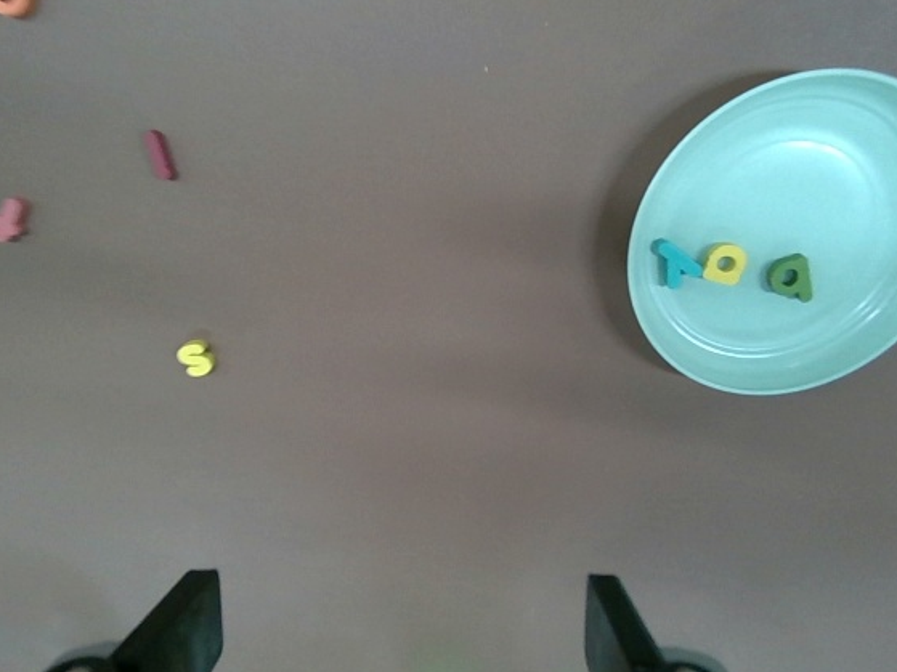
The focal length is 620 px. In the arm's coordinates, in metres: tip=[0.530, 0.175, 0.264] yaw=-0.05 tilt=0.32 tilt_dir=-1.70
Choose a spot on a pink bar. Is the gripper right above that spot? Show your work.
Pink bar: at (162, 162)
Where the gripper would land: (438, 278)
Error right in the image ≈ -0.167 m
Error up in the image ≈ 0.078 m
Image right, in the arm's axes = (cos(yaw), sin(yaw)) = (cos(-0.05), sin(-0.05)) = (0.999, -0.050)
Image up, in the arm's axes = (-sin(yaw), cos(yaw)) = (0.050, 0.999)
Move = error right · image right + error up · image up = -0.167 · (0.999, -0.050) + 0.078 · (0.050, 0.999) = (-0.163, 0.086) m
Goal = tip + move = (0.530, 0.175) + (-0.163, 0.086) = (0.367, 0.261) m
Length of the move = √((-0.163)² + 0.086²) = 0.184 m
Lined up (within 0.02 m)? 0.184 ≥ 0.02, so no
